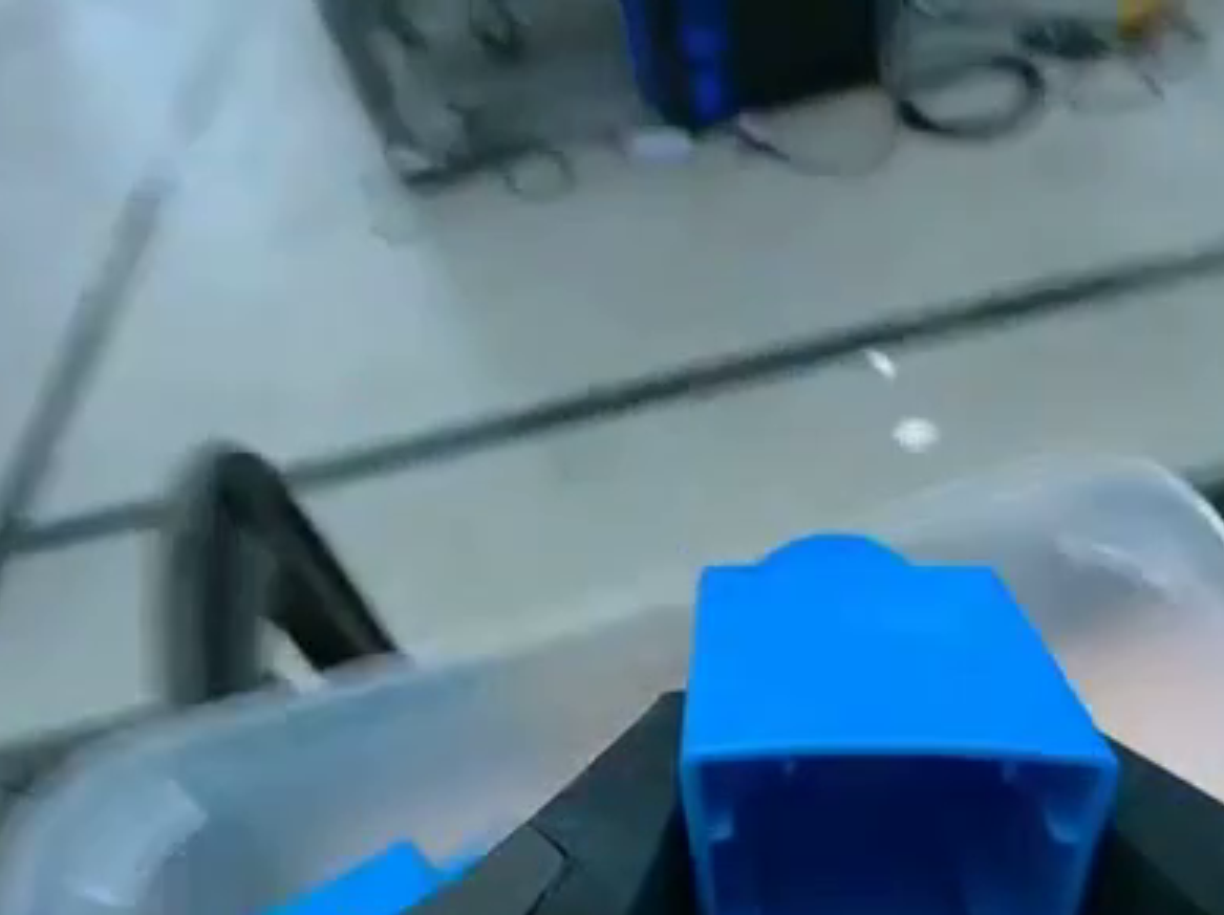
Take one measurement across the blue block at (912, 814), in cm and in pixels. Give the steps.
Physical size ≈ 3.1 cm
Endpoints: (687, 814), (1106, 814)
Size in pixels = 1106 - 687 = 419 px
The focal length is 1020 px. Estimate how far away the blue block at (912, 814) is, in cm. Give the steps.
Distance = focal length * physical size / size in pixels = 1020 * 3.1 / 419 = 7.5 cm
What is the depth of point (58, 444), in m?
1.823
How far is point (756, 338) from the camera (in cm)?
169.2
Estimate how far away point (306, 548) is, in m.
0.275
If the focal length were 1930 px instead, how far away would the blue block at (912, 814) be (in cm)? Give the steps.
Distance = focal length * physical size / size in pixels = 1930 * 3.1 / 419 = 14.3 cm
